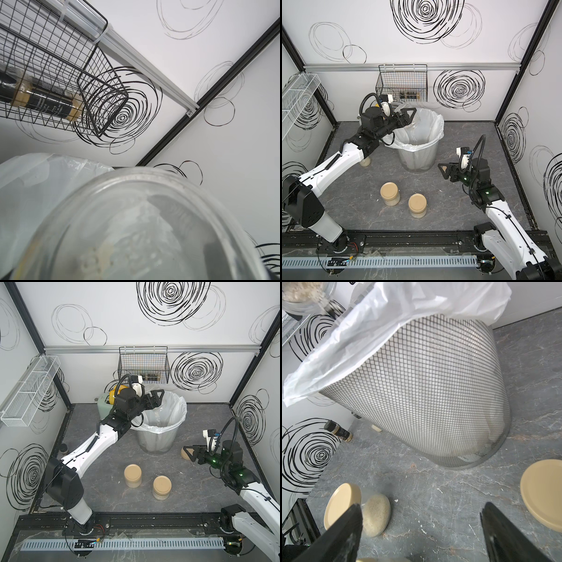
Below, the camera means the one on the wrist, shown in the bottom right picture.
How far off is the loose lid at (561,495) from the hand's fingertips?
Estimated at 20.8 cm.
